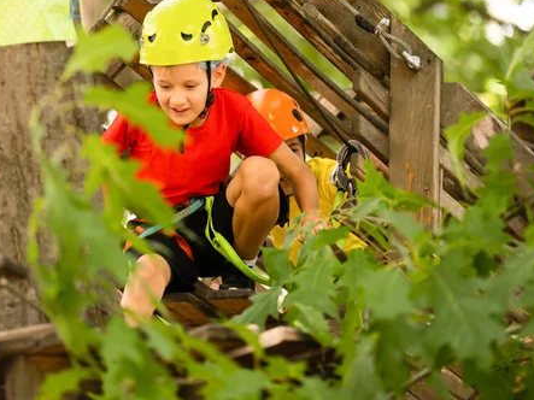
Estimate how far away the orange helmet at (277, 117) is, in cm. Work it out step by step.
Opposite edges: (261, 89), (302, 135)
Actual span ~ 27.5 cm
Span in pixels = sqrt((302 - 261)**2 + (135 - 89)**2) = 62 px
Focal length ~ 2520 px
Distance from the camera = focal length * actual span / span in pixels = 2520 * 27.5 / 62 = 1117.7 cm
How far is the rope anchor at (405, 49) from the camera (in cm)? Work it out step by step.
Opposite edges: (378, 21), (418, 70)
Actual span ~ 25.3 cm
Span in pixels = sqrt((418 - 378)**2 + (70 - 21)**2) = 63 px
Distance from the camera = focal length * actual span / span in pixels = 2520 * 25.3 / 63 = 1012.0 cm
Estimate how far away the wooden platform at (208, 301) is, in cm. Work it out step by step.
Opposite edges: (169, 312), (252, 289)
Actual span ~ 32.4 cm
Span in pixels = sqrt((252 - 169)**2 + (312 - 289)**2) = 86 px
Distance from the camera = focal length * actual span / span in pixels = 2520 * 32.4 / 86 = 949.4 cm
